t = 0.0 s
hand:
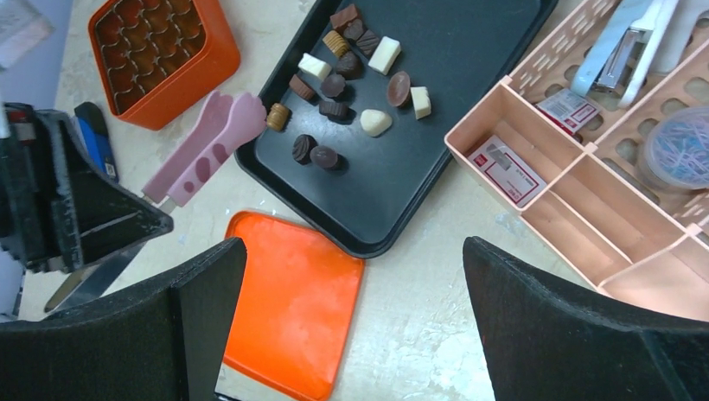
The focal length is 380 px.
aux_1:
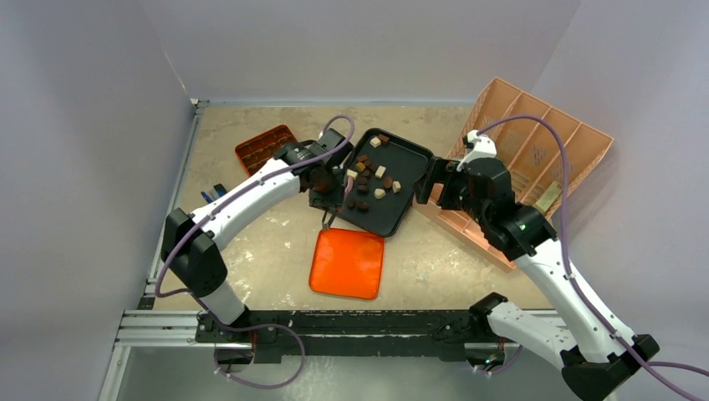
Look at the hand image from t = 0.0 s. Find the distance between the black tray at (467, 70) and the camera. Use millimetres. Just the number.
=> 392
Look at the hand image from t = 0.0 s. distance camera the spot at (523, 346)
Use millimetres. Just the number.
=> 95
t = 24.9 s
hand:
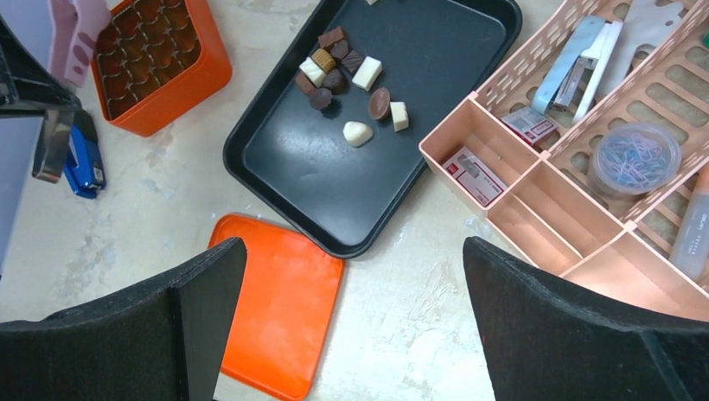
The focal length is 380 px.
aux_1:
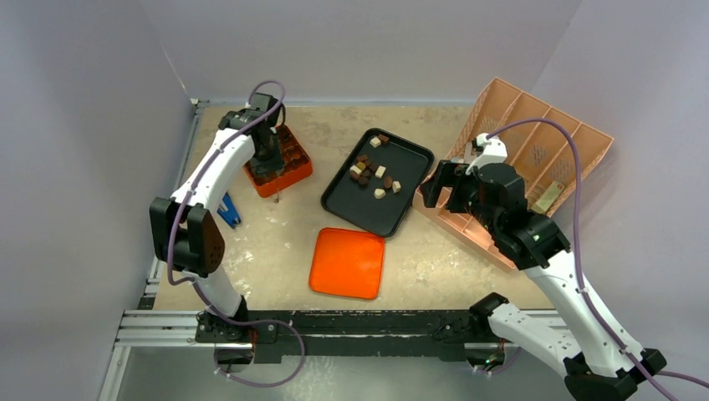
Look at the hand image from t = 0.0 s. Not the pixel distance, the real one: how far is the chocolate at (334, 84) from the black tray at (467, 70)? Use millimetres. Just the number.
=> 147
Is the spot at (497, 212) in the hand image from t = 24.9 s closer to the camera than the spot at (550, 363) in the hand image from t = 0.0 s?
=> No
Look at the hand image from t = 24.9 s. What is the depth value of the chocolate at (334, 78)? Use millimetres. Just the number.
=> 463
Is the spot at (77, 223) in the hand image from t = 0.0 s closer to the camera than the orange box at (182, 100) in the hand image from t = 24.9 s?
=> Yes
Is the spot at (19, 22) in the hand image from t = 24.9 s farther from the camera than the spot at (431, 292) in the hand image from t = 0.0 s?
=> Yes
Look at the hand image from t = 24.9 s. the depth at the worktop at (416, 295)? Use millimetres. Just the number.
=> 401
